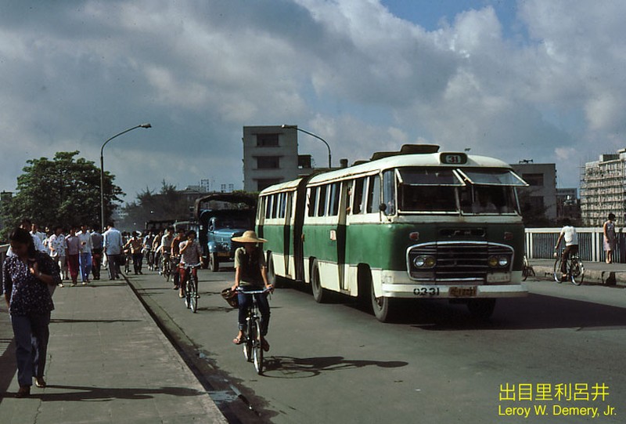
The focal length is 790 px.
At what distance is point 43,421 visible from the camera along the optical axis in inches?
258

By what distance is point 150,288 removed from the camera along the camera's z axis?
24125 millimetres

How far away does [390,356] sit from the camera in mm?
10023

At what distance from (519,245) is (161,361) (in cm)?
653

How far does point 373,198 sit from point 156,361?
5.74 meters

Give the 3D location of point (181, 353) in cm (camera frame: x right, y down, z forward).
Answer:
(-183, 197, 1105)

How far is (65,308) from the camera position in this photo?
17.0 meters

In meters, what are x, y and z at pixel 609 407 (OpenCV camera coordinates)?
(2.61, 1.71, 6.95)

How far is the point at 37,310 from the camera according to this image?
8.04 m

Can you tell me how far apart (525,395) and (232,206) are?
6040cm

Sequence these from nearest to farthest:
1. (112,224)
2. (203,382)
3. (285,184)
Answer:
1. (203,382)
2. (285,184)
3. (112,224)

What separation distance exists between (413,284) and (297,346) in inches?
97.4

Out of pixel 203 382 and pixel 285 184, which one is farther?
pixel 285 184

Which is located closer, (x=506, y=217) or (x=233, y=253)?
(x=506, y=217)

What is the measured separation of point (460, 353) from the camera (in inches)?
400

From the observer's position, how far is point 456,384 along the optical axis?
815 cm

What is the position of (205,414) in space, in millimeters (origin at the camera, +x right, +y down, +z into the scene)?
(-914, 1715, 6711)

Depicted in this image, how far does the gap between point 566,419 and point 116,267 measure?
2371 centimetres

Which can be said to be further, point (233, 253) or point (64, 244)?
point (233, 253)

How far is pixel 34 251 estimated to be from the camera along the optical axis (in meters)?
8.19

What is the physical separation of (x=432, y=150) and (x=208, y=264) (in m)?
23.0

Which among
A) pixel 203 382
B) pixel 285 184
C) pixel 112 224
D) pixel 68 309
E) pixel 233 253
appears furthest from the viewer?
pixel 233 253

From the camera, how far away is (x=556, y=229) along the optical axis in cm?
3541
